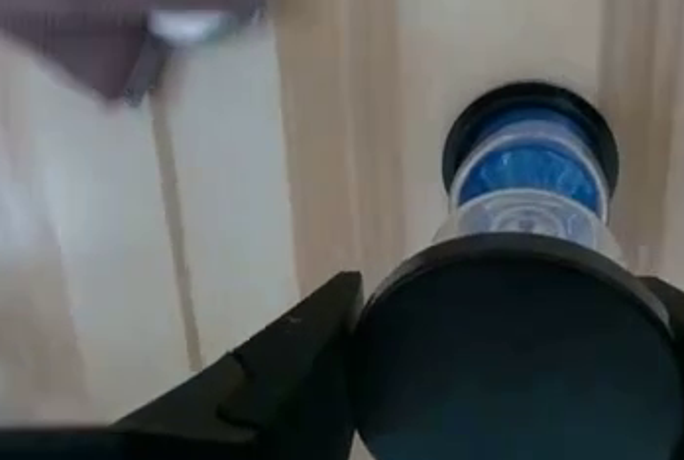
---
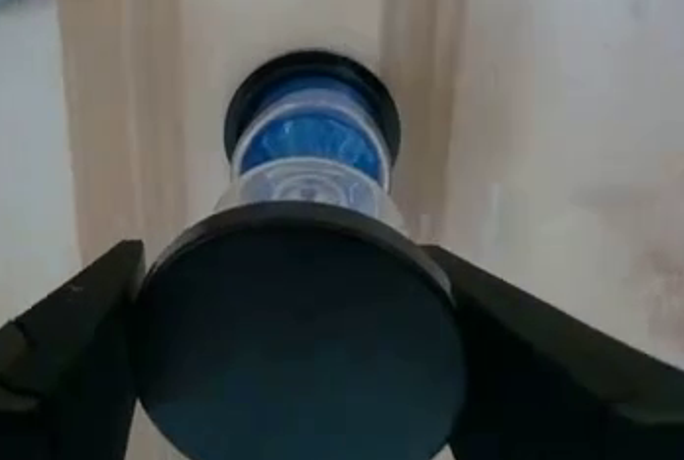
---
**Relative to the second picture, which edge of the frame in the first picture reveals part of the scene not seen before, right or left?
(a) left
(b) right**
a

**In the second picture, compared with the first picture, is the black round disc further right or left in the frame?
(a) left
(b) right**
a

